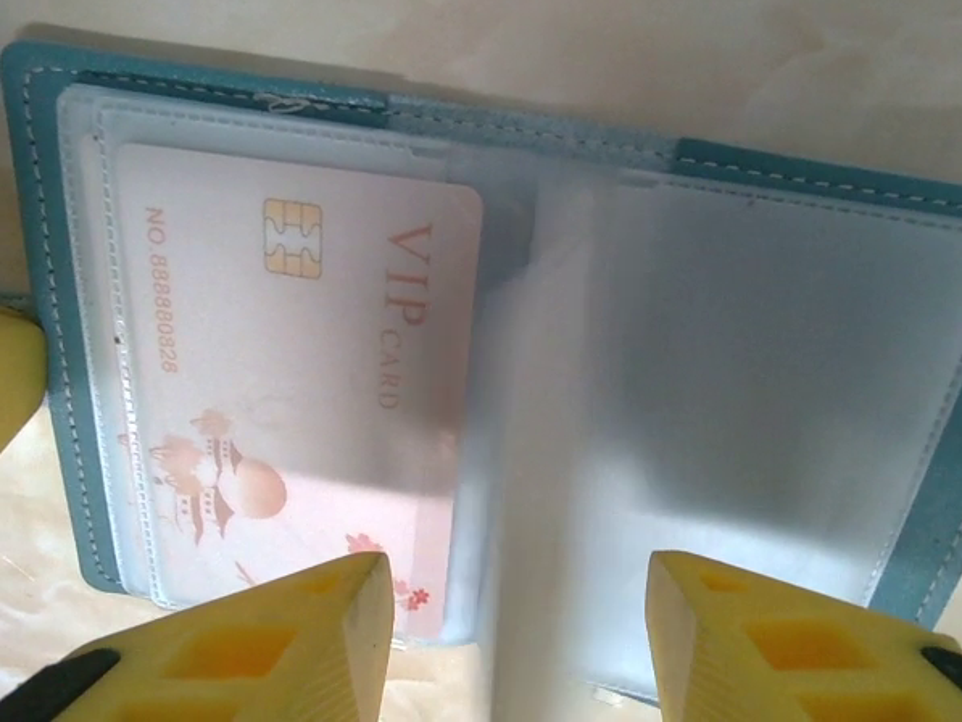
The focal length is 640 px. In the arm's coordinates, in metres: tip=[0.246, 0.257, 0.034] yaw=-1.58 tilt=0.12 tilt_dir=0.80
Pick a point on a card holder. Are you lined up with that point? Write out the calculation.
Card holder: pixel (758, 384)
Going straight down, the gripper lands at: (530, 494)
Error right in the picture ≈ 0.039 m
Error up in the picture ≈ 0.022 m
Picture right, in the arm's axes = (cos(yaw), sin(yaw)) = (cos(-1.58), sin(-1.58)) = (-0.009, -1.000)
Picture up, in the arm's axes = (-sin(yaw), cos(yaw)) = (1.000, -0.009)
Move = error right · picture right + error up · picture up = 0.039 · (-0.009, -1.000) + 0.022 · (1.000, -0.009) = (0.022, -0.039) m
New position = tip + move = (0.246, 0.257) + (0.022, -0.039) = (0.268, 0.218) m
Distance to move = √(0.022² + (-0.039)²) = 0.045 m
Lined up (within 0.02 m)? 0.045 ≥ 0.02, so no
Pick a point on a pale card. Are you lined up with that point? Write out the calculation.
Pale card: pixel (290, 400)
Going straight down, the gripper lands at: (530, 494)
Error right in the picture ≈ -0.039 m
Error up in the picture ≈ 0.021 m
Picture right, in the arm's axes = (cos(yaw), sin(yaw)) = (cos(-1.58), sin(-1.58)) = (-0.009, -1.000)
Picture up, in the arm's axes = (-sin(yaw), cos(yaw)) = (1.000, -0.009)
Move = error right · picture right + error up · picture up = -0.039 · (-0.009, -1.000) + 0.021 · (1.000, -0.009) = (0.021, 0.039) m
New position = tip + move = (0.246, 0.257) + (0.021, 0.039) = (0.267, 0.296) m
Distance to move = √(0.021² + 0.039²) = 0.044 m
Lined up (within 0.02 m)? 0.044 ≥ 0.02, so no
